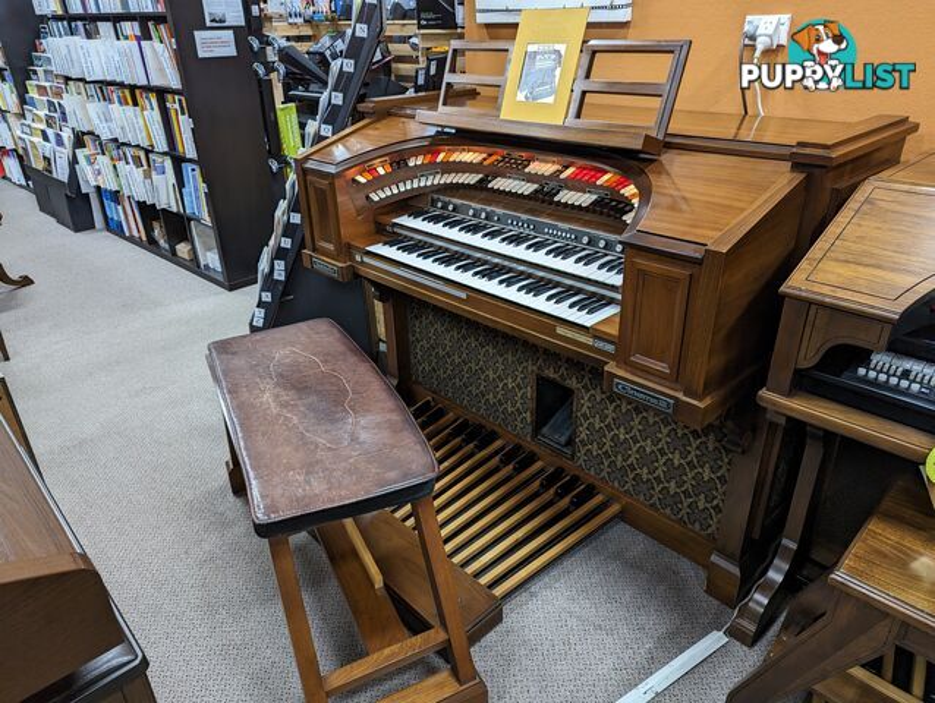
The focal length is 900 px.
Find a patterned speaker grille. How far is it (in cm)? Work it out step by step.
Location: (600, 415)
Endpoints: (409, 327), (723, 494)
Apparent size = √((723 - 409)² + (494 - 327)²) = 356 px
Physical size ≈ 98.8 cm
Depth = focal length × physical size / apparent size = 900 × 98.8 / 356 = 249.8 cm
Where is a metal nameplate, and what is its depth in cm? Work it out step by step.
Location: (645, 397)
Endpoints: (614, 384), (674, 409)
Apparent size = √((674 - 614)² + (409 - 384)²) = 65 px
Physical size ≈ 13.9 cm
Depth = focal length × physical size / apparent size = 900 × 13.9 / 65 = 192.5 cm
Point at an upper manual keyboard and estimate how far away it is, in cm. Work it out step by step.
Location: (522, 242)
Endpoints: (396, 218), (622, 268)
Apparent size = √((622 - 396)² + (268 - 218)²) = 231 px
Physical size ≈ 60.5 cm
Depth = focal length × physical size / apparent size = 900 × 60.5 / 231 = 235.7 cm
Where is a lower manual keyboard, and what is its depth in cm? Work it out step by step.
Location: (501, 281)
Endpoints: (370, 246), (619, 311)
Apparent size = √((619 - 370)² + (311 - 246)²) = 257 px
Physical size ≈ 65.3 cm
Depth = focal length × physical size / apparent size = 900 × 65.3 / 257 = 228.7 cm
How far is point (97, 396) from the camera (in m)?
3.423
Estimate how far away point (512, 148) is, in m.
2.427
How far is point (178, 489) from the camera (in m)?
2.817
